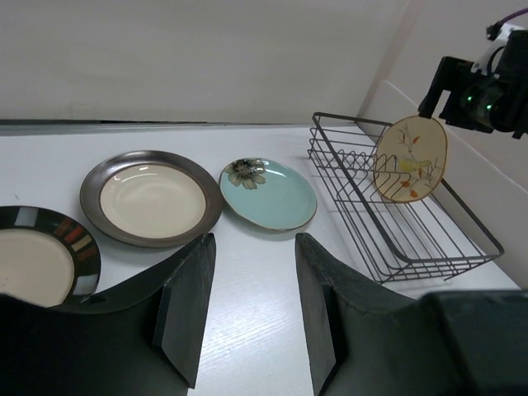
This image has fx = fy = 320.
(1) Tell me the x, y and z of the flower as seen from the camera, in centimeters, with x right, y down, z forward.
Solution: (-4.5, -6.5, 66.6)
